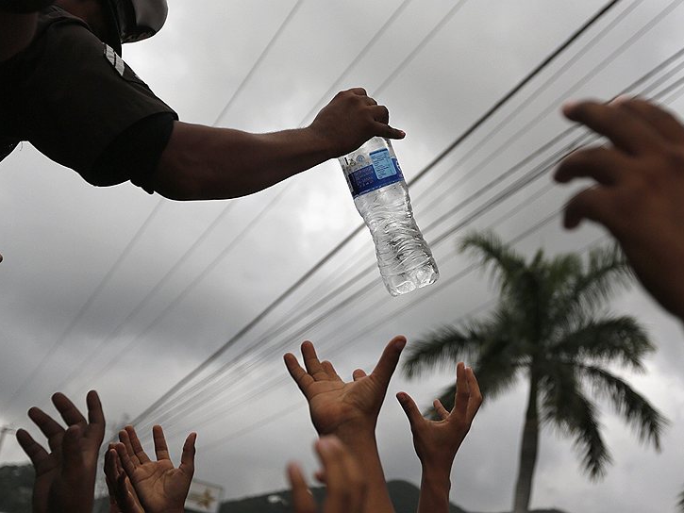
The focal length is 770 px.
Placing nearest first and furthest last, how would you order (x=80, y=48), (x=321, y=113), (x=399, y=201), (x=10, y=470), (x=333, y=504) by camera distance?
(x=333, y=504)
(x=80, y=48)
(x=321, y=113)
(x=399, y=201)
(x=10, y=470)

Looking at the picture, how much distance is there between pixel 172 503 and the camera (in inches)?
94.1

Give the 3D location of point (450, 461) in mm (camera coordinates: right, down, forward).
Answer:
(320, 606, 2268)

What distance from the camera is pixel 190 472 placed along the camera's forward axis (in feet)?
7.94

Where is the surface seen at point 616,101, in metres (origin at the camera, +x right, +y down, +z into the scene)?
(0.38, -0.22, 1.06)

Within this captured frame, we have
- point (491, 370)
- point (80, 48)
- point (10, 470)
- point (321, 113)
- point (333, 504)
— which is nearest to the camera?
point (333, 504)

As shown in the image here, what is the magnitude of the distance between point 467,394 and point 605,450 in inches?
612

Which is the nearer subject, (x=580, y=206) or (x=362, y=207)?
(x=580, y=206)

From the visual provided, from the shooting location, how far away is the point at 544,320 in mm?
17229

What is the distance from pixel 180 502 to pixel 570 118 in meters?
1.82

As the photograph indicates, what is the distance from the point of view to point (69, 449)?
2.09 m

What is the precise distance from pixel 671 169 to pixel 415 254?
16.2ft

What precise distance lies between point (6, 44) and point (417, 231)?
3.42m

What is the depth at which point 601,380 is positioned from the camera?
16.9m

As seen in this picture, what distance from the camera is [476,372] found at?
16787mm

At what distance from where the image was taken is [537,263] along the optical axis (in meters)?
17.3

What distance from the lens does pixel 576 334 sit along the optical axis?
55.9ft

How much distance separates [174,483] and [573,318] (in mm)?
15756

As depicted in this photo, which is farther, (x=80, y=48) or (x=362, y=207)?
(x=362, y=207)

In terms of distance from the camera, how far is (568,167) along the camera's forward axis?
3.31ft

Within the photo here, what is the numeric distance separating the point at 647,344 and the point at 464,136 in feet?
31.9

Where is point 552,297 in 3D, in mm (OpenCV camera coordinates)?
(4777, 932, 17380)

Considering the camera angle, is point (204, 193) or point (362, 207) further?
point (362, 207)
